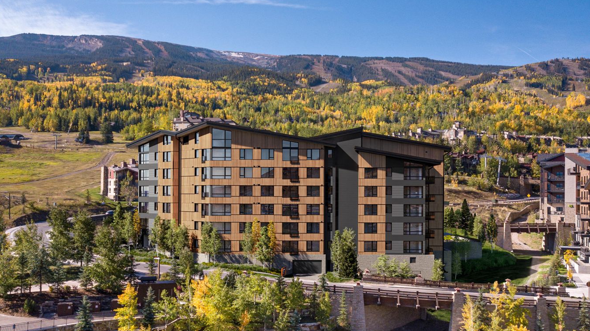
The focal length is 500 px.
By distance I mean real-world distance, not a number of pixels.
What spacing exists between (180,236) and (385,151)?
85.4 feet

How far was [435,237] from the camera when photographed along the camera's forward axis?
61620mm

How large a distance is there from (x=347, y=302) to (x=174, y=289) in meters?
15.5

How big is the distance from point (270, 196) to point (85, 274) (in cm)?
2239

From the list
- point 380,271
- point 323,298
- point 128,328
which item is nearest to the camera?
point 128,328

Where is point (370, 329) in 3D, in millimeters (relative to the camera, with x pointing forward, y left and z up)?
(45345, -6875, -15047)

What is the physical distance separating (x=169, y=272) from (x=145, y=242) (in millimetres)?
19714

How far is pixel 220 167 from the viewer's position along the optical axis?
59.2 meters

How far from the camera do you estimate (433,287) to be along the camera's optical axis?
48.1m

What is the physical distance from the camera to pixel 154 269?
52.0m

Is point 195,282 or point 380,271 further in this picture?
point 380,271

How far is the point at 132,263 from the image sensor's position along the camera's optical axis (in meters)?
46.3

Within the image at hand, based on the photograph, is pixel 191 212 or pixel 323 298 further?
pixel 191 212

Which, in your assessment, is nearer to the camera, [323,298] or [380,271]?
[323,298]

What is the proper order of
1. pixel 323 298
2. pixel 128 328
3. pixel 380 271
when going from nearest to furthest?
pixel 128 328, pixel 323 298, pixel 380 271

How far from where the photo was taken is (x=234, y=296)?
132ft

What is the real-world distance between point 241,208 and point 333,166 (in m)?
12.0

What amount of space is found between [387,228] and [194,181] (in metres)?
23.8

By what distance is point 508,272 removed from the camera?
6890 centimetres

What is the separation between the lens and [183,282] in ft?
151

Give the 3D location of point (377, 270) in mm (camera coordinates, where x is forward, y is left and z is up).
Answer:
(54420, -9040, -11473)

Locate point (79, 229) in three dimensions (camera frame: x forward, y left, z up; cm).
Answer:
(5485, 2372, -707)

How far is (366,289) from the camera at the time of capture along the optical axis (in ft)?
151
